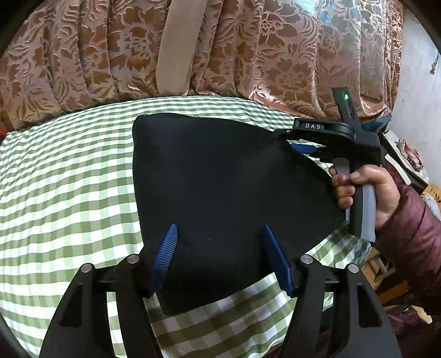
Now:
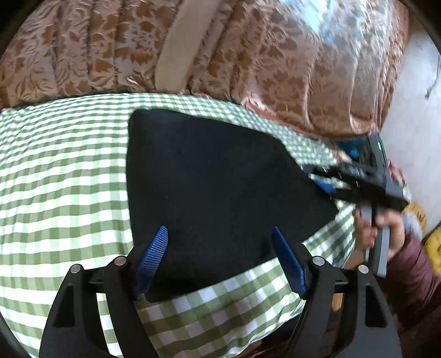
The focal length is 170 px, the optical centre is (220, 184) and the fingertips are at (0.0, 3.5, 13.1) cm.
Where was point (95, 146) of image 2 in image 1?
[102, 159]
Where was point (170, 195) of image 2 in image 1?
[180, 203]
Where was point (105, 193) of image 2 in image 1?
[114, 207]
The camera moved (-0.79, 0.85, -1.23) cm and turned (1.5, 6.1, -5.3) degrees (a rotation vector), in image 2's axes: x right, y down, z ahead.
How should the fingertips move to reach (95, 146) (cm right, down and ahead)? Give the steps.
Match in image 1: (102, 159)
Lens distortion: too large to triangulate
Depth by eye ≈ 21.6 cm
Right of the camera ≈ -20.2 cm
Down from the camera ≈ -6.0 cm
Offset = (right, down, depth) - fingertips = (-20.2, -6.0, 21.6) - (0.0, 3.5, 13.1) = (-20.2, -9.5, 8.5) cm
Is that point where the fingertips would close? no
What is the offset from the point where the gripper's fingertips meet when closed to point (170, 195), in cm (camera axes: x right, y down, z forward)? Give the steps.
Match in image 1: (180, 203)
Lens distortion: small
With the camera's turn undone = (180, 203) rotated by (-1.5, -6.1, 5.3) degrees = (158, 203)
Parallax in x = 158 - 170 = -12 px
Pixels from centre = 158 - 220 = -62 px
Depth = (focal length * move right - pixels from centre * move ahead) / parallax = (170 * (-0.79) - (-62) * (-1.23)) / (-12) = (-134.3 - 76.26) / (-12) = -210.56 / (-12) = 17.5 cm
Right of the camera ≈ -5.3 cm
Down from the camera ≈ 1.2 cm
Offset = (right, down, depth) - fingertips = (-5.3, 1.2, 17.5) - (0.0, 3.5, 13.1) = (-5.3, -2.3, 4.4) cm
Is that point where the fingertips would close? no
